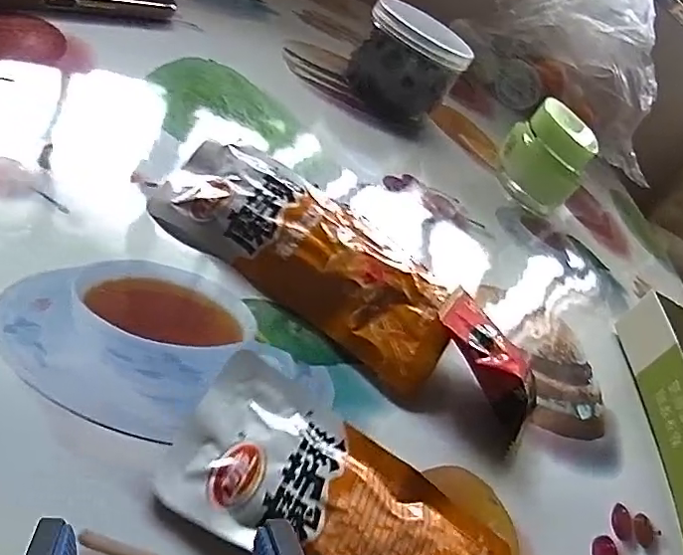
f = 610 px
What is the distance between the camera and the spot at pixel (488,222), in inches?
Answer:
The spot at pixel (488,222) sits about 13.9 in away.
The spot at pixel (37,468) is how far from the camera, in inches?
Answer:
The depth is 5.2 in.
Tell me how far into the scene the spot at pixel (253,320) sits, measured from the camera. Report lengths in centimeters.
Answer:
Close to 20.4 cm.
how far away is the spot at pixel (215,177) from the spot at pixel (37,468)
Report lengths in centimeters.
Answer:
Best guess: 13.0 cm.
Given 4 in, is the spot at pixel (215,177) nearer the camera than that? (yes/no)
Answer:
No.
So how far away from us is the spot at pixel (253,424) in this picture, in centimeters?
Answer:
Its depth is about 16.7 cm.
